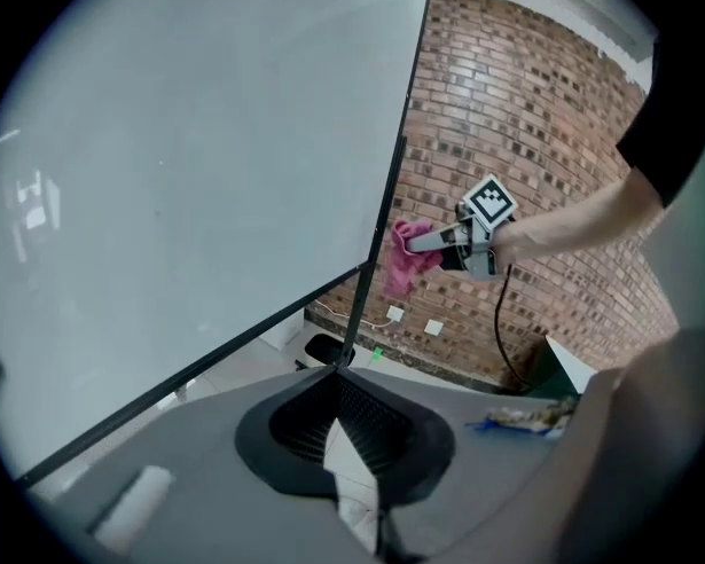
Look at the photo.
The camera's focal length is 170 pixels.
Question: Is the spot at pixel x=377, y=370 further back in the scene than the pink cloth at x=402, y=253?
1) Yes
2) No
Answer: 1) Yes

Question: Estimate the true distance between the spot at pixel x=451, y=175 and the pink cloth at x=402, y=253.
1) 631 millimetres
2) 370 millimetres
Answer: 1) 631 millimetres

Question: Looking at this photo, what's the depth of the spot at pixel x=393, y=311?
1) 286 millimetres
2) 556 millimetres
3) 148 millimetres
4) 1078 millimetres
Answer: 4) 1078 millimetres

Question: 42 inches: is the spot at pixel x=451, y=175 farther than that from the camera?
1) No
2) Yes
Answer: 1) No

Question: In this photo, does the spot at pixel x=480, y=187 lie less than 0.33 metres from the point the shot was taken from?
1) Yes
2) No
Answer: 1) Yes

